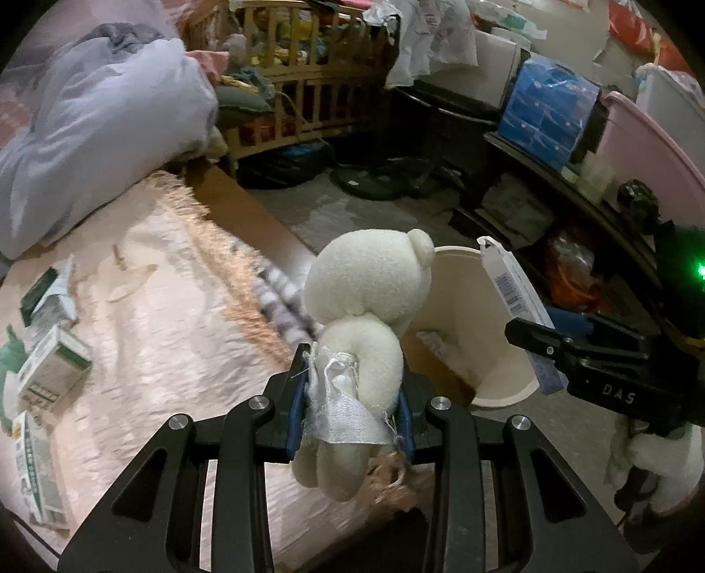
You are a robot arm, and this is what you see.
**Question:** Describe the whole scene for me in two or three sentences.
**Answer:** A black two-jaw gripper holds up a pale plush toy in a cluttered room. On the left is a surface with a pale fringed cover, some small boxes and a large bundle of grey-blue fabric. Behind it are a wooden slatted crib full of stuff, and shelving with tubs and bags on the right.

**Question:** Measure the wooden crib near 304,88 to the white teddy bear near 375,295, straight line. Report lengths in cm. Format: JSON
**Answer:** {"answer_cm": 108.2}

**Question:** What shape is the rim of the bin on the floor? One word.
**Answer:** Round

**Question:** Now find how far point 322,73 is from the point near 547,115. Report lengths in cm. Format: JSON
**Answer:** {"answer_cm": 83.4}

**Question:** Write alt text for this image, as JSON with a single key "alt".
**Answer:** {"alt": "Black gripper holding a soft pale toy in a crowded room, with a second gripper arm at the right holding a white box-like item"}

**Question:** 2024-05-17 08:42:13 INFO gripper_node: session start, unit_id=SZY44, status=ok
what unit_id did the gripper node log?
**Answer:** The logged unit_id is SZY44.

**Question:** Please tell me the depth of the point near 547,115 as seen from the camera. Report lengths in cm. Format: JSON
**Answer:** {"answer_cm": 55.8}

